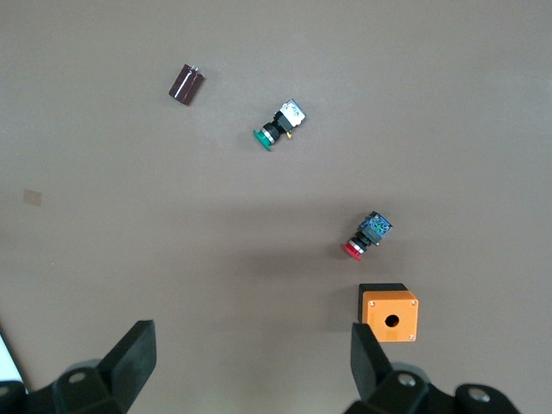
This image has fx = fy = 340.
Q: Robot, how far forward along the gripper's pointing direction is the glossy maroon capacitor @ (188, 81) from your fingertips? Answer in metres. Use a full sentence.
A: Projected onto the approach axis, the distance from the fingertips to the glossy maroon capacitor @ (188, 81) comes to 0.350 metres.
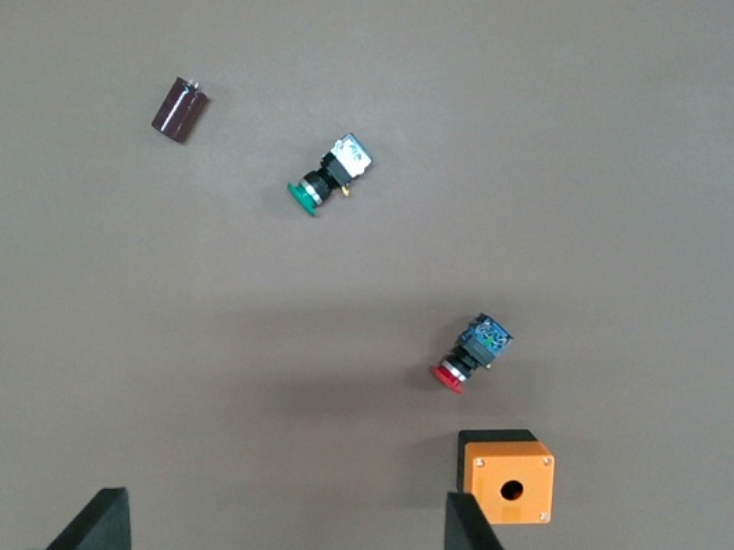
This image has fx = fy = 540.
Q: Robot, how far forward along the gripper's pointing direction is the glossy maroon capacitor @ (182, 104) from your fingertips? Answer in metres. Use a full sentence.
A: Projected onto the approach axis, the distance from the fingertips to the glossy maroon capacitor @ (182, 104) comes to 0.350 metres.
